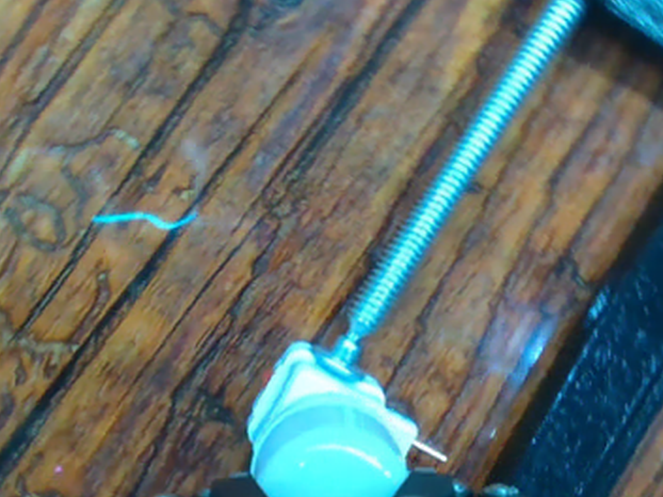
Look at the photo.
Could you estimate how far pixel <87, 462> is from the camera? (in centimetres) 35.2
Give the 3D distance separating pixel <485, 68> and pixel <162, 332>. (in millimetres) 172
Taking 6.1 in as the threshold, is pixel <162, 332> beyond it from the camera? yes
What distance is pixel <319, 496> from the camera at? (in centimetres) 22.5
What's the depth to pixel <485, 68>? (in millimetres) 353
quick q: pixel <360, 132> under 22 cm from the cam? no
